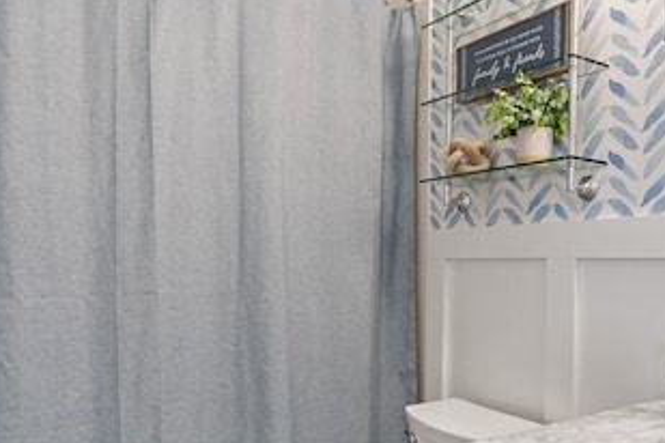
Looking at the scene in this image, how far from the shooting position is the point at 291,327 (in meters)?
1.74

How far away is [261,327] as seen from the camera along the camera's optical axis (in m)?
1.67

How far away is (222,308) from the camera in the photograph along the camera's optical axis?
1.65m

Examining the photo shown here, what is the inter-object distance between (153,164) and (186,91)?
20cm

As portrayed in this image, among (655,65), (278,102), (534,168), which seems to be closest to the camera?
(655,65)

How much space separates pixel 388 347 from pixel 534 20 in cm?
101

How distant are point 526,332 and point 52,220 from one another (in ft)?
3.70

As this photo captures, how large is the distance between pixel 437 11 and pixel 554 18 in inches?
21.2

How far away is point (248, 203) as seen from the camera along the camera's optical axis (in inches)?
67.0

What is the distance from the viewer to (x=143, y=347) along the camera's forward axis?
155cm

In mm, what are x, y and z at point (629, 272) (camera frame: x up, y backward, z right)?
(-106, -1221, 629)

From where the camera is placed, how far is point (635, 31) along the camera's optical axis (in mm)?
1251

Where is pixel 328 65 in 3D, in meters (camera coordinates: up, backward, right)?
(0.44, -1.85, 0.00)

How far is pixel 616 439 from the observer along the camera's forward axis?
0.89m

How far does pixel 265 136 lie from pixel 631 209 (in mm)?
954

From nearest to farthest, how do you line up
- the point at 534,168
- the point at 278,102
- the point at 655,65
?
the point at 655,65 < the point at 534,168 < the point at 278,102

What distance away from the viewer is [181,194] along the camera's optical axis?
1.62m

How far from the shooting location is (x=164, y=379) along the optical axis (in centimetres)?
156

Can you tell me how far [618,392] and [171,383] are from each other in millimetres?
1052

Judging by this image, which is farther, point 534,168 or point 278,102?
point 278,102

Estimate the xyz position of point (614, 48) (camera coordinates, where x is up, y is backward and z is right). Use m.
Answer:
(0.38, -1.30, 0.62)

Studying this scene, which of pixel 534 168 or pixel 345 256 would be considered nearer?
pixel 534 168
